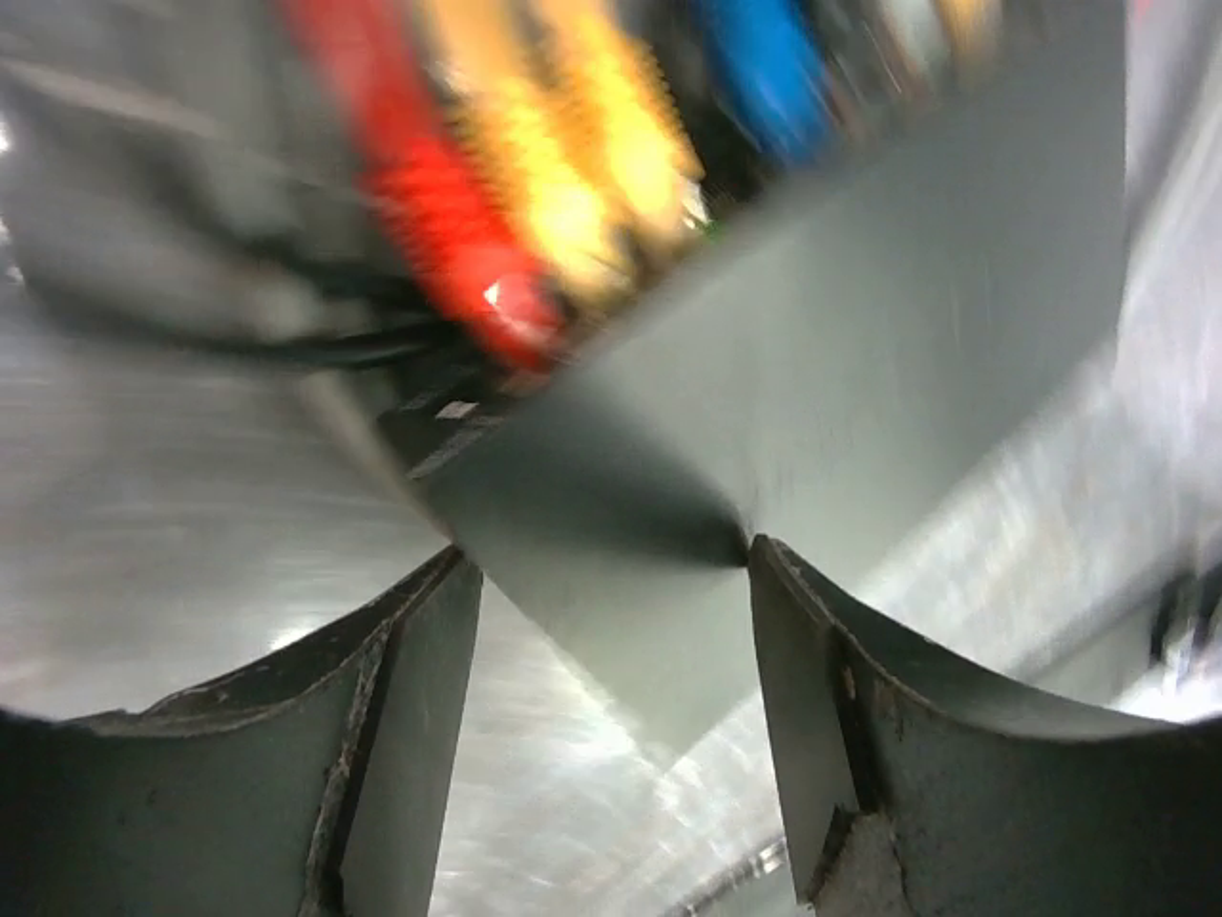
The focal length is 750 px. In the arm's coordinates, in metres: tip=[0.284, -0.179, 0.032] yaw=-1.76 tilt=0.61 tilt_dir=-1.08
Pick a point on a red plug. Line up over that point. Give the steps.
Red plug: at (340, 39)
Going straight down, the gripper lands at: (613, 555)
Error right in the picture: about -0.033 m
Error up in the picture: about 0.090 m
Picture right, in the arm's axes = (cos(yaw), sin(yaw)) = (cos(-1.76), sin(-1.76)) = (-0.188, -0.982)
Picture up, in the arm's axes = (-sin(yaw), cos(yaw)) = (0.982, -0.188)
Move = error right * picture right + error up * picture up = -0.033 * (-0.188, -0.982) + 0.090 * (0.982, -0.188) = (0.095, 0.015) m
Goal = tip + move = (0.284, -0.179) + (0.095, 0.015) = (0.379, -0.164) m
Distance to move = sqrt(0.095^2 + 0.015^2) = 0.096 m
Already lined up (within 0.02 m)? 0.096 >= 0.02, so no
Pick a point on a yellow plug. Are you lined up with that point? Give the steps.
Yellow plug: at (652, 180)
Going straight down, the gripper lands at: (613, 555)
Error right in the picture: about 0.012 m
Error up in the picture: about 0.069 m
Picture right, in the arm's axes = (cos(yaw), sin(yaw)) = (cos(-1.76), sin(-1.76)) = (-0.188, -0.982)
Picture up, in the arm's axes = (-sin(yaw), cos(yaw)) = (0.982, -0.188)
Move = error right * picture right + error up * picture up = 0.012 * (-0.188, -0.982) + 0.069 * (0.982, -0.188) = (0.066, -0.025) m
Goal = tip + move = (0.284, -0.179) + (0.066, -0.025) = (0.350, -0.204) m
Distance to move = sqrt(0.066^2 + (-0.025)^2) = 0.071 m
Lined up (within 0.02 m)? 0.071 >= 0.02, so no
